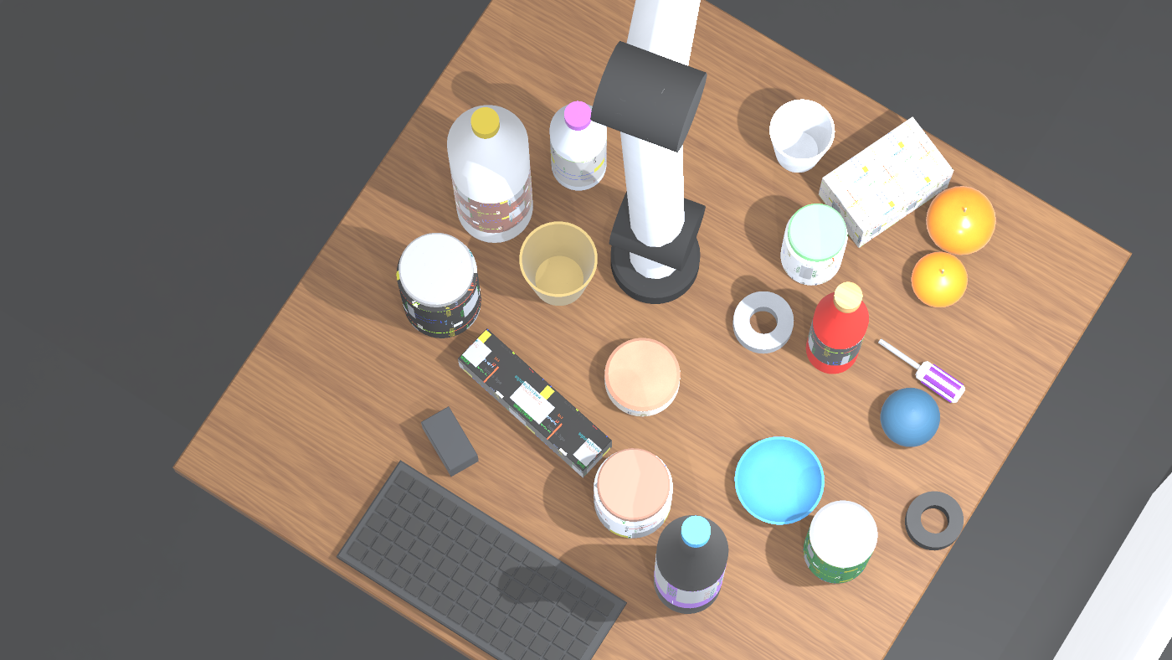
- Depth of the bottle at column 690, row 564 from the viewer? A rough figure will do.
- 3.2 metres
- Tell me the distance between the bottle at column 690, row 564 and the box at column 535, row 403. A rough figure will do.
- 0.3 metres
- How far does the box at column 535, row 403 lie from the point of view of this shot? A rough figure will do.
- 3.4 metres
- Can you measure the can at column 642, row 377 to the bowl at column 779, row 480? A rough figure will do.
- 0.2 metres
